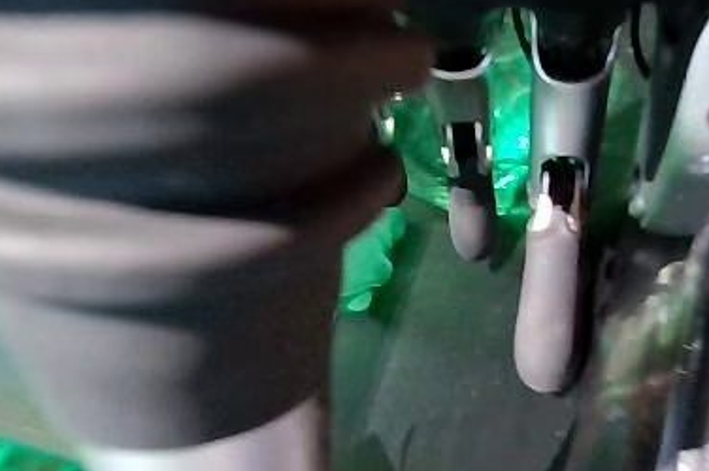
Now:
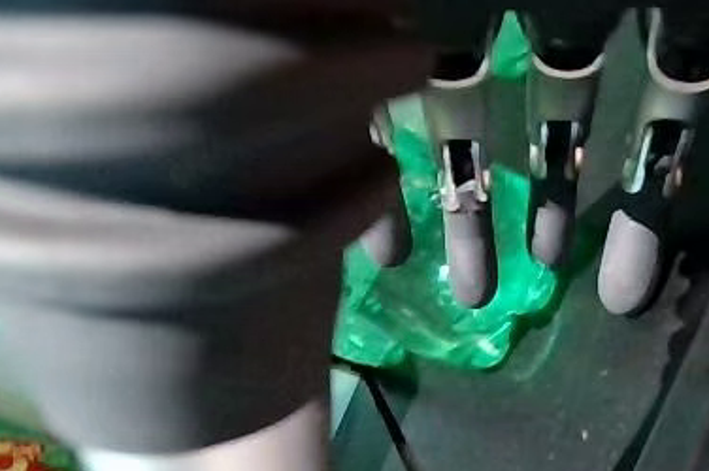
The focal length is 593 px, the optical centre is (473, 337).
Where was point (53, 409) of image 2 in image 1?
on the gripper
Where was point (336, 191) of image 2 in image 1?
on the gripper
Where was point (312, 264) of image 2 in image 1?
on the gripper
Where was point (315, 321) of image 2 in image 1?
on the gripper
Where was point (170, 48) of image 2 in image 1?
on the gripper
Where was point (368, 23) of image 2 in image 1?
on the gripper
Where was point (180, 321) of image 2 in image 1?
on the gripper
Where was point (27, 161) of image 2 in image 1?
on the gripper
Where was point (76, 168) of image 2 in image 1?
on the gripper
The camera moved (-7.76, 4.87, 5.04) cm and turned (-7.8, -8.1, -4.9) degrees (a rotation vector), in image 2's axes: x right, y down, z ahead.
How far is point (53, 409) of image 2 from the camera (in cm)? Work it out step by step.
In image 1: it moves with the camera, so can't triangulate
Depth: about 6.0 cm
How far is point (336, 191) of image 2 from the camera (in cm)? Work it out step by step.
In image 1: it moves with the camera, so can't triangulate
Depth: about 5.7 cm
